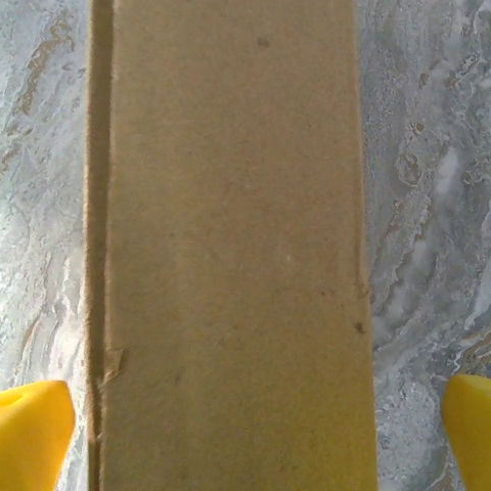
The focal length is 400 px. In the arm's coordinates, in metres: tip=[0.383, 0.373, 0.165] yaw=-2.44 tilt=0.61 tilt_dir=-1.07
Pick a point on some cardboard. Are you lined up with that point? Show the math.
Cardboard: pixel (228, 352)
Where the gripper would land if it went straight down: (258, 397)
Gap right in the picture ≈ -0.008 m
Gap up in the picture ≈ 0.014 m
Picture right, in the arm's axes = (cos(yaw), sin(yaw)) = (cos(-2.44), sin(-2.44)) = (-0.764, -0.645)
Picture up, in the arm's axes = (-sin(yaw), cos(yaw)) = (0.645, -0.764)
Move = gap right × picture right + gap up × picture up = -0.008 × (-0.764, -0.645) + 0.014 × (0.645, -0.764) = (0.015, -0.006) m
New position = tip + move = (0.383, 0.373) + (0.015, -0.006) = (0.398, 0.367) m
Length of the move = √(0.015² + (-0.006)²) = 0.016 m
Lined up (within 0.02 m)? 0.016 < 0.02, so yes
